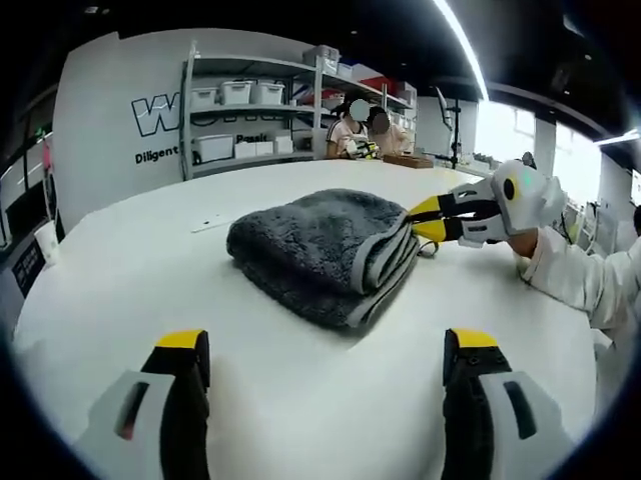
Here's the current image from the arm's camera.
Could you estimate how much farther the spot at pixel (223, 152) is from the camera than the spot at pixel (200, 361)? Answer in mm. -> 1849 millimetres.
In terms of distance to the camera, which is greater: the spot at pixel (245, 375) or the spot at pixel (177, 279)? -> The spot at pixel (177, 279).
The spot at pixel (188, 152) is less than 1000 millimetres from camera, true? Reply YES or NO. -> NO.
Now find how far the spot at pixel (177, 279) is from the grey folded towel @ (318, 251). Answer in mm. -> 162 millimetres.
